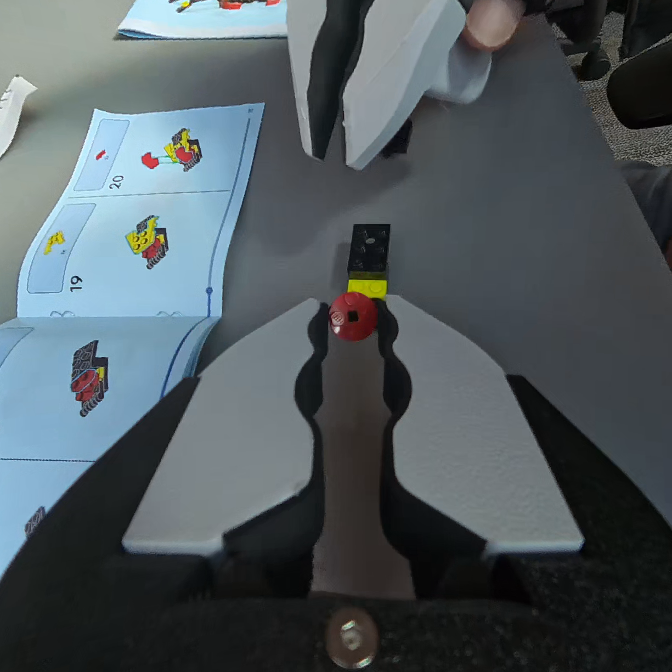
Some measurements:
- the surface at (223, 174) depth (from camera) (millimetres): 232
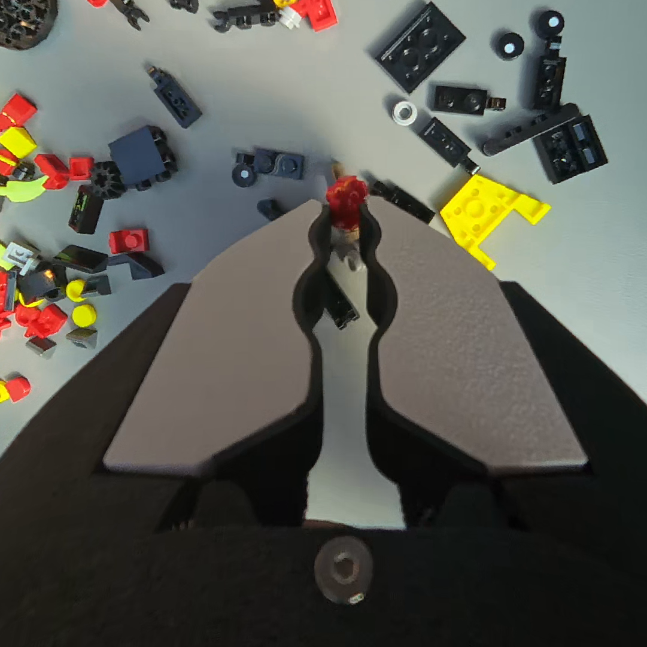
- the ribbed black disc at (13, 2) depth (from camera) (millimetres): 156
